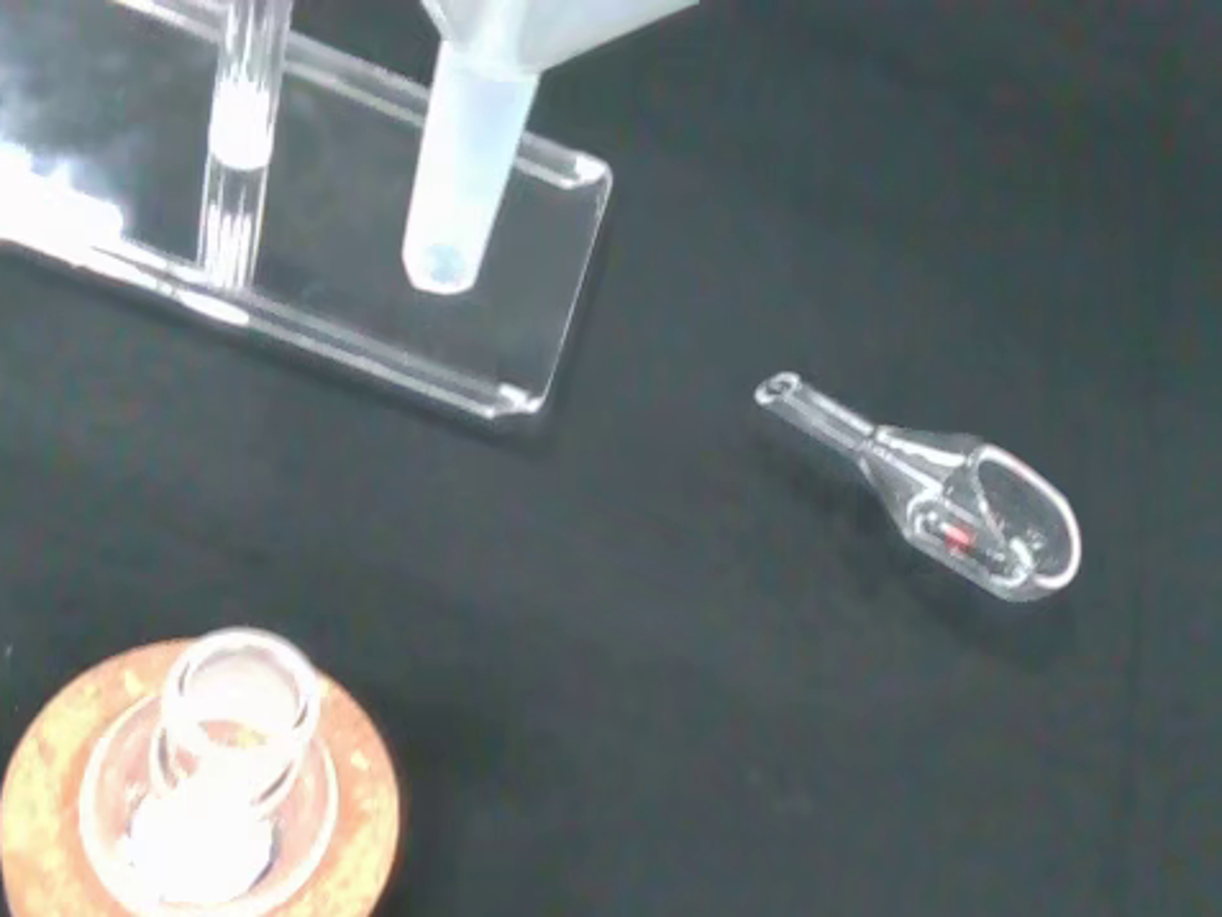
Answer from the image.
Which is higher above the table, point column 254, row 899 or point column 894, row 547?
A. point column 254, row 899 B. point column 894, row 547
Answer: A. point column 254, row 899
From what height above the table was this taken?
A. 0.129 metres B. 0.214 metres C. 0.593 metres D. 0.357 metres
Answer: D. 0.357 metres
